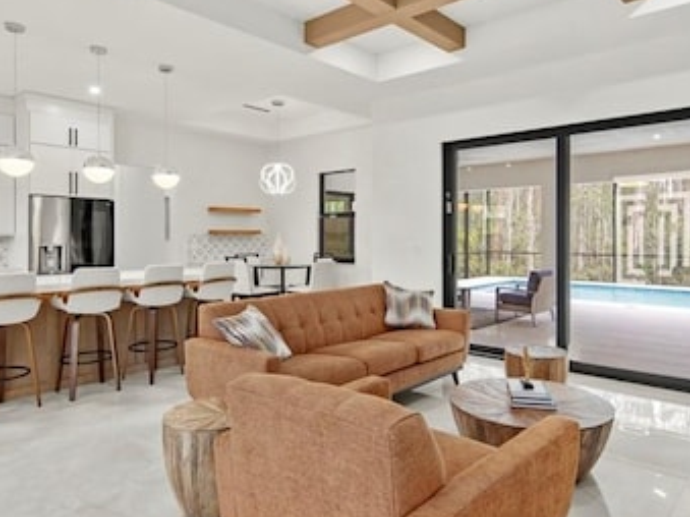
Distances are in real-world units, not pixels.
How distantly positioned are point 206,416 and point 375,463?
1464 mm

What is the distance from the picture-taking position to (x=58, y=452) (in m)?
3.31

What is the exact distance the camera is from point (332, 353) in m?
3.79

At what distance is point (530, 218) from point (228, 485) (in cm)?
458

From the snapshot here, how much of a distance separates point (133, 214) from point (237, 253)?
2043 millimetres

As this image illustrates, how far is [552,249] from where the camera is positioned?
5219 mm

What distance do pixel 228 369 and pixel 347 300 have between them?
1381 millimetres

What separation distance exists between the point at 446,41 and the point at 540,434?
355cm

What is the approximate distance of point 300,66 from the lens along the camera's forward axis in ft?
15.4

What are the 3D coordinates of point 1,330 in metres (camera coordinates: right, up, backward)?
(-2.63, -0.55, -4.23)

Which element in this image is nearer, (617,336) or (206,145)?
(617,336)

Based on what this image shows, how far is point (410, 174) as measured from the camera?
6216 mm

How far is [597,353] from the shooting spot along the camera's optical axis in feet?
16.9

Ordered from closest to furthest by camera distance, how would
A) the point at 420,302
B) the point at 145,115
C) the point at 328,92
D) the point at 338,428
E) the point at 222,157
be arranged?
the point at 338,428, the point at 420,302, the point at 328,92, the point at 145,115, the point at 222,157

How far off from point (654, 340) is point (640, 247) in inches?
46.2

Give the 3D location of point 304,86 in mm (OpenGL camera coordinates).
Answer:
(-395, 1743, -5317)

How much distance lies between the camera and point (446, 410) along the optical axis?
13.1 feet

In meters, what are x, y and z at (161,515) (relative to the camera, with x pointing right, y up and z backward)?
(-0.85, -1.20, -2.56)

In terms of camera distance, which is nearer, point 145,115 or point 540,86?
point 540,86

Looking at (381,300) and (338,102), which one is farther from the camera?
(338,102)

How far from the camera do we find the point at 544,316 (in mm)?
5828

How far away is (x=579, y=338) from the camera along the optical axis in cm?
538

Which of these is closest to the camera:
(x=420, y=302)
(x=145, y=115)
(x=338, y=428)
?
(x=338, y=428)
